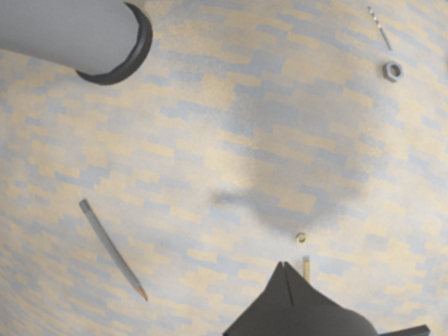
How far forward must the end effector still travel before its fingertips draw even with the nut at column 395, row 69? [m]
The along-axis distance from the fingertips to the nut at column 395, row 69 works out to 0.092 meters.
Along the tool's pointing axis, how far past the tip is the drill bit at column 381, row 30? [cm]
The forward distance from the fingertips along the gripper's axis to the drill bit at column 381, row 30 is 9.3 centimeters.
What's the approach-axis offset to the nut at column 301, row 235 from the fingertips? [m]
The forward distance from the fingertips along the gripper's axis to the nut at column 301, row 235 is 0.084 meters.
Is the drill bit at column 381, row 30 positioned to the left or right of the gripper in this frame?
With respect to the fingers, the drill bit at column 381, row 30 is located on the right.
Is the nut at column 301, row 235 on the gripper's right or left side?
Measured against the claw, the nut at column 301, row 235 lies right.
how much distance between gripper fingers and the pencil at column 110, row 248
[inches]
The separation between the fingertips and the pencil at column 110, row 248 measures 7.6 inches.
